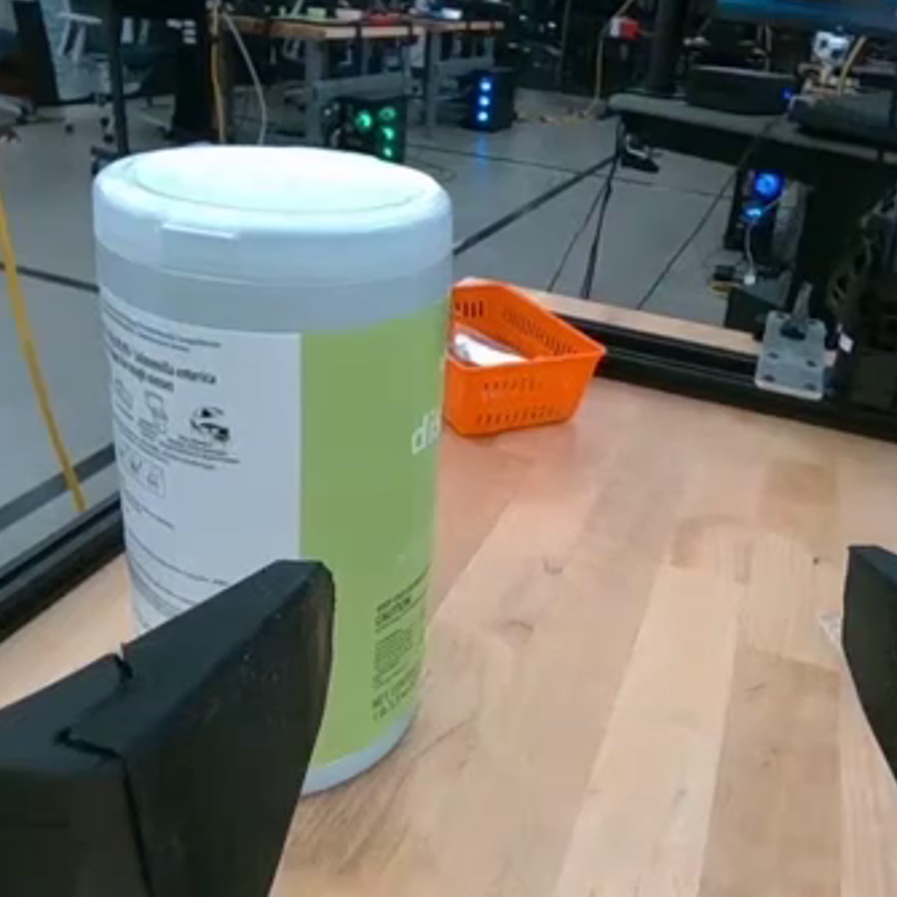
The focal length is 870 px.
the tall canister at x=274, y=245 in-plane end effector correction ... left by 2.8 inches, up by 0.9 inches
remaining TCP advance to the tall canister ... 5.1 inches
